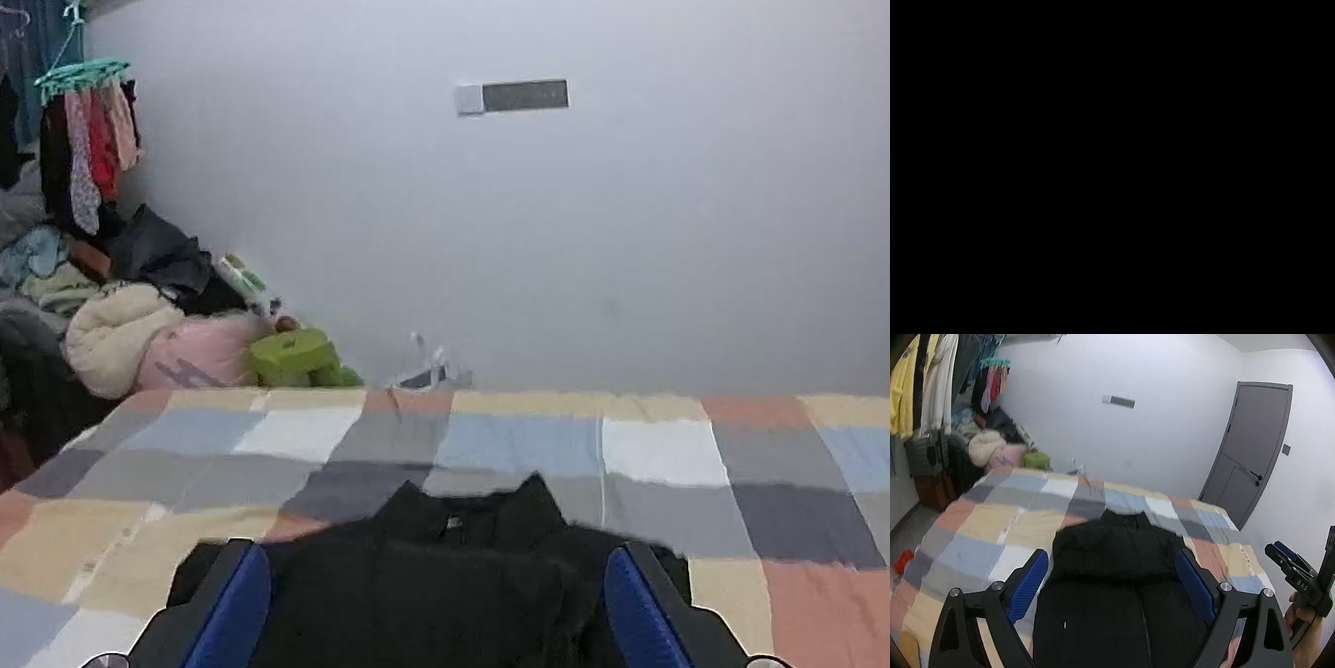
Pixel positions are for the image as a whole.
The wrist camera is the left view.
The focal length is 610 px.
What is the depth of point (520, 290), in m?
1.837
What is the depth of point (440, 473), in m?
0.839
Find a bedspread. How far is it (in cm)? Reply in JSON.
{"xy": [880, 602], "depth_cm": 47.8}
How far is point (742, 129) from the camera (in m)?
1.458
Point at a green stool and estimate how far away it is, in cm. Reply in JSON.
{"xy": [302, 356], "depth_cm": 178.4}
